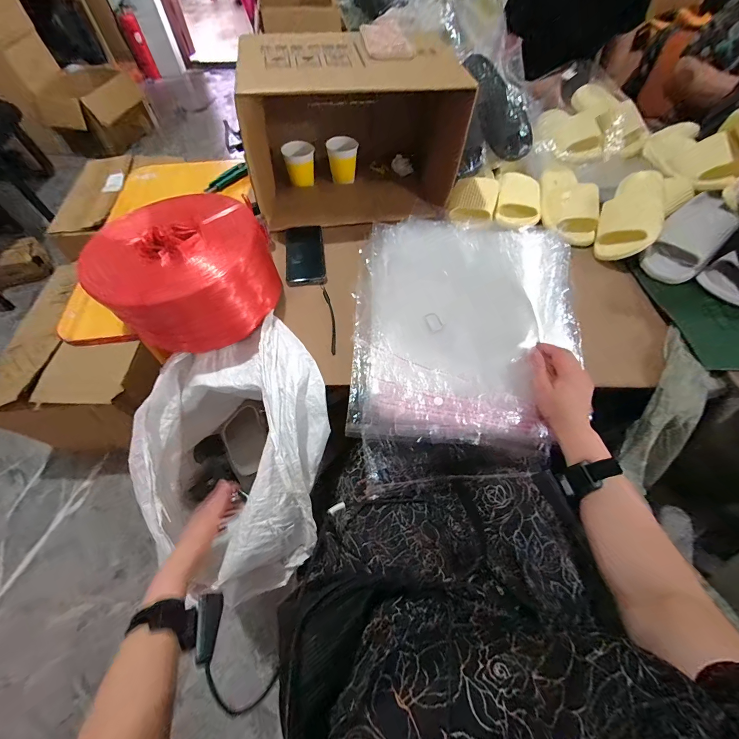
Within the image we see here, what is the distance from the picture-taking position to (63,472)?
1.11 meters

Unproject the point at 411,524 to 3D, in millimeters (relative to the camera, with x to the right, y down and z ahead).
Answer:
(65, 239, 503)

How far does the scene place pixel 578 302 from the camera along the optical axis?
0.72m

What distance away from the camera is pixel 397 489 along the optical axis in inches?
20.83

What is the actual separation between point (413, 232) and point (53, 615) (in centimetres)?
139.7

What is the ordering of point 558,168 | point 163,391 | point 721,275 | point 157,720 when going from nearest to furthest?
point 157,720 < point 163,391 < point 721,275 < point 558,168

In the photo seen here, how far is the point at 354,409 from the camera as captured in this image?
0.49 metres

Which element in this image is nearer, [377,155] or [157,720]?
[157,720]

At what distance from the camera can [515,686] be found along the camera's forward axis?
0.713 feet

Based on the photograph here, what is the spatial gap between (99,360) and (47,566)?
0.64 metres

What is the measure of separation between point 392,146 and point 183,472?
0.96 metres

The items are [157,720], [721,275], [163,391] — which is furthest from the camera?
[721,275]

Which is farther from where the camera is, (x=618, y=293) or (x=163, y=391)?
(x=618, y=293)

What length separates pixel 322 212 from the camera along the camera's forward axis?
75.5cm

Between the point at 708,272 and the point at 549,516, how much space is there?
0.60 meters

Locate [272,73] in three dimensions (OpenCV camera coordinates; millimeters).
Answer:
(-167, -507, 561)

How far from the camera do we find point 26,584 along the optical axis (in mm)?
957

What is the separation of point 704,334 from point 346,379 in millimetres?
747

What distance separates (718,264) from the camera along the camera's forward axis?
2.244 feet

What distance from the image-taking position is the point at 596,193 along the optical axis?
0.72 meters

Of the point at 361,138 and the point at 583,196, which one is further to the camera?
the point at 361,138

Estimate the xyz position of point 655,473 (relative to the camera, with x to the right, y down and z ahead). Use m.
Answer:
(0.597, 0.217, 0.681)

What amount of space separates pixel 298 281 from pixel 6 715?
51.27 inches
